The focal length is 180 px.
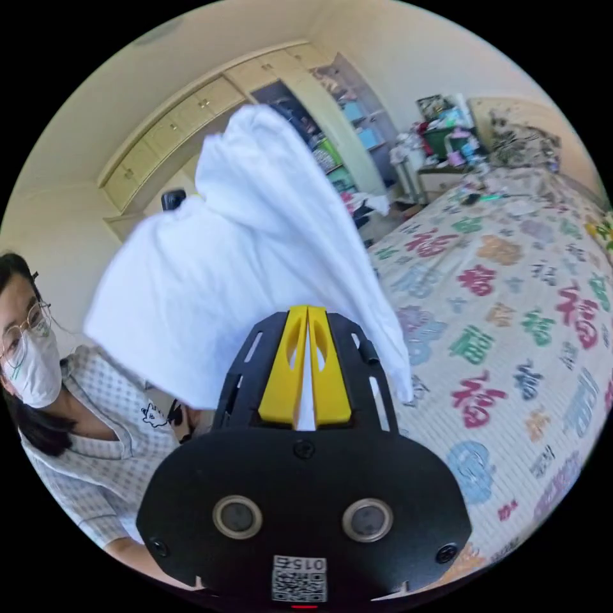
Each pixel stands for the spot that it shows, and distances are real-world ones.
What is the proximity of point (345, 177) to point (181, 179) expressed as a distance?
2505 mm

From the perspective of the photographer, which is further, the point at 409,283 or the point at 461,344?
the point at 409,283

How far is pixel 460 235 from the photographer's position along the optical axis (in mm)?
551

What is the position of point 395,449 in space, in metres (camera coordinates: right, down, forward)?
(0.027, 0.043, 0.043)

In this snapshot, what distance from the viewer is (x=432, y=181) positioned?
116.5 centimetres

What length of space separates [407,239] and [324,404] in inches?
36.46

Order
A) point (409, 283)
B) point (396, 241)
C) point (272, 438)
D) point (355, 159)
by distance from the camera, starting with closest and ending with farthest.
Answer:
point (272, 438)
point (409, 283)
point (396, 241)
point (355, 159)

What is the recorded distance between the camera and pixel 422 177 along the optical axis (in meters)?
1.242

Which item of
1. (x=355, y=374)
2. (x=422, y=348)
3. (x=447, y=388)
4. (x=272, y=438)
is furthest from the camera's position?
(x=422, y=348)

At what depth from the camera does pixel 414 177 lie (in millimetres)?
1343

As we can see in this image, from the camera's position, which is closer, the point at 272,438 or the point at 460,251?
the point at 272,438

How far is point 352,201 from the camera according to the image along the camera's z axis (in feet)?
3.783

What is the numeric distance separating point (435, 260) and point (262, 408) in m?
0.740

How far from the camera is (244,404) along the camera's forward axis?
6.2cm

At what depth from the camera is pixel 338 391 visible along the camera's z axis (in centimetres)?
6.8

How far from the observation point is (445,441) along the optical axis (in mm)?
239

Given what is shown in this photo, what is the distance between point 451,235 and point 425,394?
0.667 m

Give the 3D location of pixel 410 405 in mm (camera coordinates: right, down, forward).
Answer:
(230, 209, 334)

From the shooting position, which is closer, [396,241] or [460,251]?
[460,251]

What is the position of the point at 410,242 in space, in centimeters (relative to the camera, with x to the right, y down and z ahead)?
(47.7, -32.0, 72.0)

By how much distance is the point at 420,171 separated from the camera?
1.225m

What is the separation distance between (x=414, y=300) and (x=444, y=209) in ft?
2.332

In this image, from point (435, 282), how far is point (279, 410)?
2.080ft
